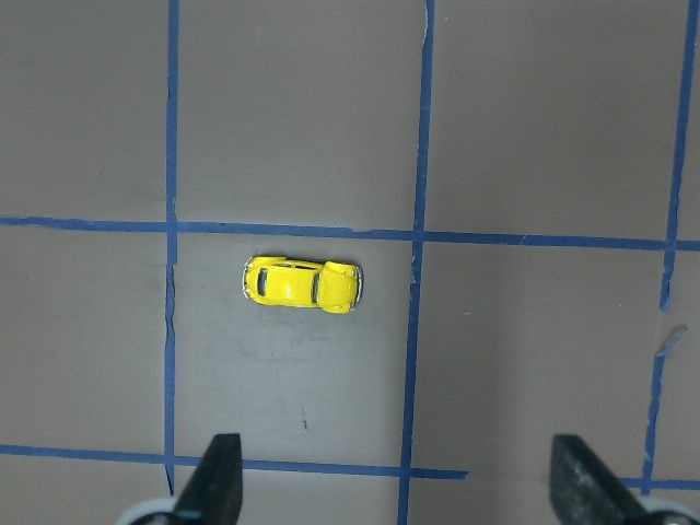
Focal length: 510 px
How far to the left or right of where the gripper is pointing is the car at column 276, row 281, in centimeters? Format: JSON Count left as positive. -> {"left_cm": 8}
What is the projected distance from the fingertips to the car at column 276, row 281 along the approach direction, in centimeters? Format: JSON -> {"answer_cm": 30}
